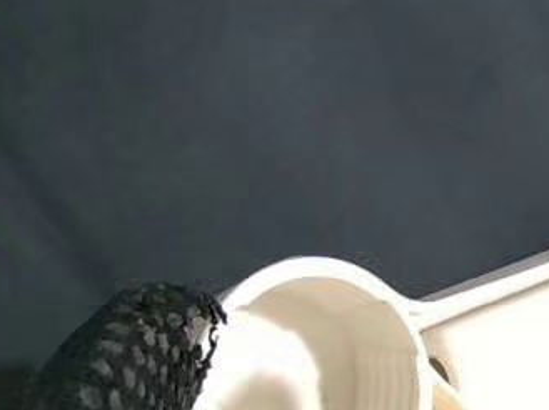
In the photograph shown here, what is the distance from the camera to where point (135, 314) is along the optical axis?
0.09m

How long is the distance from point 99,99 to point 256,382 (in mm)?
77

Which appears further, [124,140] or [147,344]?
[124,140]

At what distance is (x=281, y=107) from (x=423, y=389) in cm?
8.9

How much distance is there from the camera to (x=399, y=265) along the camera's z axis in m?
0.19

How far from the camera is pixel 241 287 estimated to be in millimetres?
125

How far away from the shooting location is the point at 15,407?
7.0 cm

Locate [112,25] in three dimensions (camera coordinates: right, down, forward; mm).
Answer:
(-39, -43, 174)

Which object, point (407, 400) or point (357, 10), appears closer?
point (407, 400)

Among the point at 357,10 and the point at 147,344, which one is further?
the point at 357,10

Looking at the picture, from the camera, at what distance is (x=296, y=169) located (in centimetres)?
18.4

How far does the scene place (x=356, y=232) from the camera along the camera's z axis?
0.19m

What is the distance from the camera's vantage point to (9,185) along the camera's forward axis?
15.8 cm

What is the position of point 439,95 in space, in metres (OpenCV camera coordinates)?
(0.051, -0.033, 0.204)

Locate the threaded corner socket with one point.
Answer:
(322, 404)

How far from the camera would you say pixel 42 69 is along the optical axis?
0.545 ft

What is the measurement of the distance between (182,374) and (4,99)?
0.323 ft

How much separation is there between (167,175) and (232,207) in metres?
0.02
